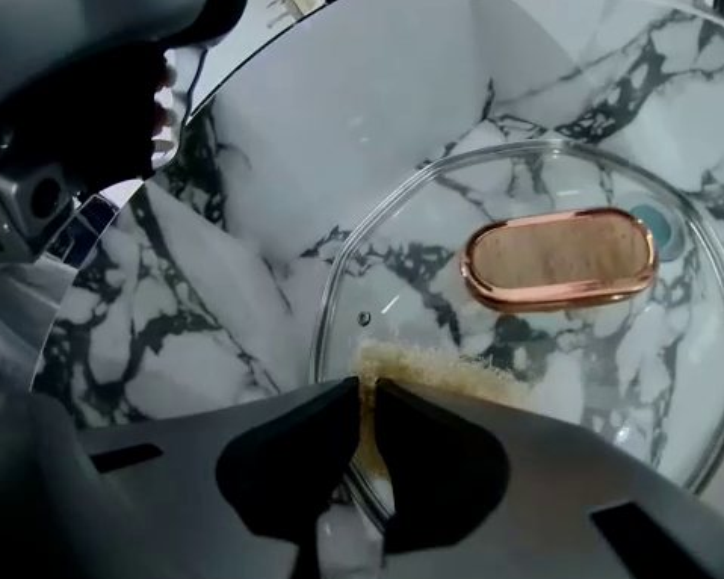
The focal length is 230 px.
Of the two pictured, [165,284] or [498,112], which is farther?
[498,112]

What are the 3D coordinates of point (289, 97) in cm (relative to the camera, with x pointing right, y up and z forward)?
(-5.6, 14.4, 13.4)

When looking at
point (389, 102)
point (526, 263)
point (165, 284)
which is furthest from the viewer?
point (389, 102)

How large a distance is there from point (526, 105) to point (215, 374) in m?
0.34

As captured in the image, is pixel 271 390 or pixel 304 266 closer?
pixel 271 390

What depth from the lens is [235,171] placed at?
0.16m

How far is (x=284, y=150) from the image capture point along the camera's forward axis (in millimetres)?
164

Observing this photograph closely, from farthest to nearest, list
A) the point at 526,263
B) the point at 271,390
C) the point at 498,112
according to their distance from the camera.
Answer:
the point at 498,112 > the point at 271,390 > the point at 526,263

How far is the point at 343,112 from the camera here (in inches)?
6.20

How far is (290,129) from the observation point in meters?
0.15

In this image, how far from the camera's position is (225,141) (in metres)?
0.14

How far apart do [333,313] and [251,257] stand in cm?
10.1

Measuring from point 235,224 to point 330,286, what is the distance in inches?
4.26

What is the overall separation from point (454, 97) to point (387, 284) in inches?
7.95

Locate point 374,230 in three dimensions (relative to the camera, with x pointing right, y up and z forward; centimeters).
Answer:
(1.1, 5.5, 20.8)

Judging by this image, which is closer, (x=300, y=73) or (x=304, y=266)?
(x=300, y=73)

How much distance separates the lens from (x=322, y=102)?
145 millimetres

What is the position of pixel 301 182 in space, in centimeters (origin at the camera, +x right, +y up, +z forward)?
(-5.6, 9.7, 19.1)

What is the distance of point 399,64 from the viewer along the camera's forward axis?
13.7 cm

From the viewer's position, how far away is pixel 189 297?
12.2cm

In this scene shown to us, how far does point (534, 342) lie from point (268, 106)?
24.0cm

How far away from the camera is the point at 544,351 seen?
4.17 inches

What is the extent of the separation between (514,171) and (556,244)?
0.468ft
